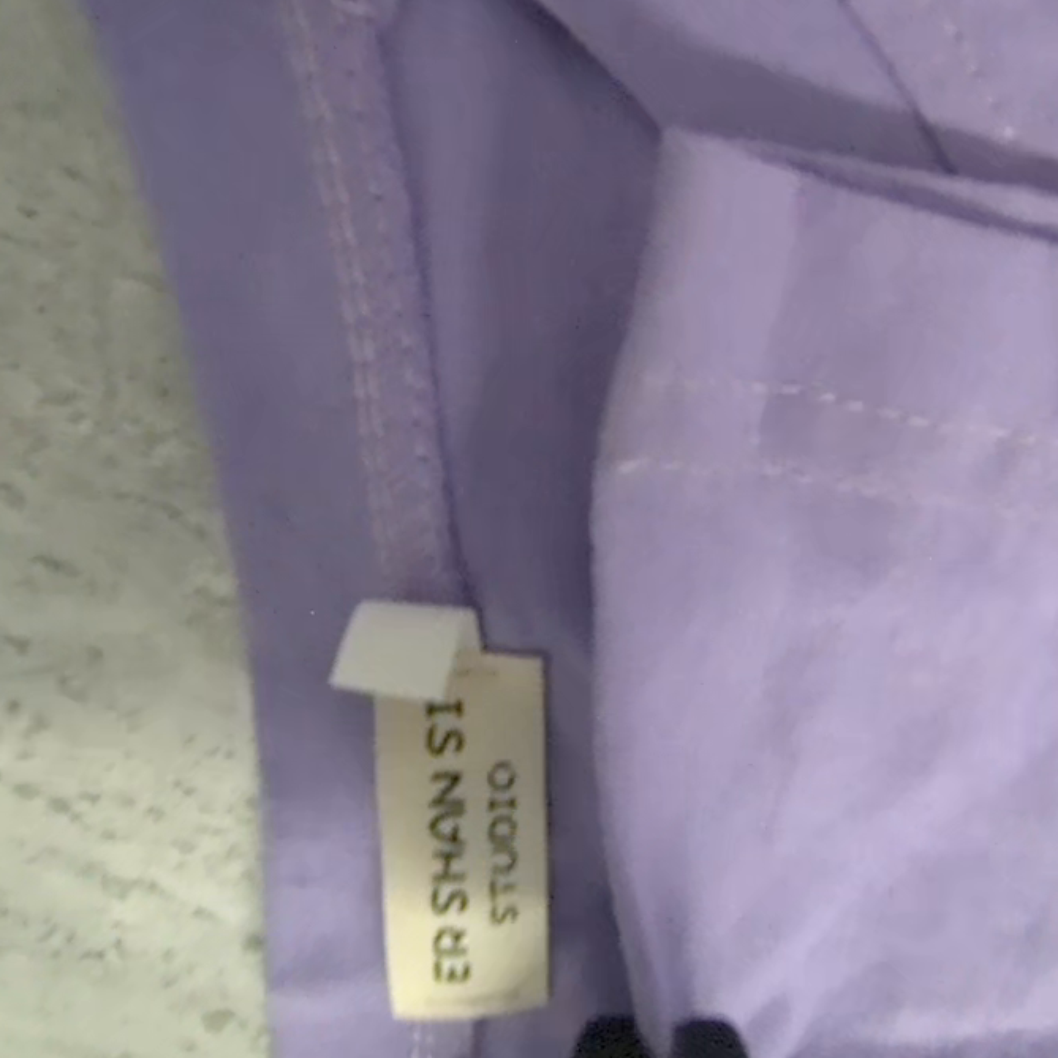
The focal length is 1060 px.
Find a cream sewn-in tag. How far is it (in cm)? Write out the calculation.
Position in the image: (468, 745)
Edge pixels: (381, 839), (545, 834)
Size in pixels = √((545 - 381)² + (839 - 834)²) = 164 px
Real size ≈ 1.7 cm
Distance = focal length · real size / size in pixels = 1060 · 1.7 / 164 = 11.0 cm
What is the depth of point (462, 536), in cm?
10.3
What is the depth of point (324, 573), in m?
0.102
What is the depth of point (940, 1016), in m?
0.113
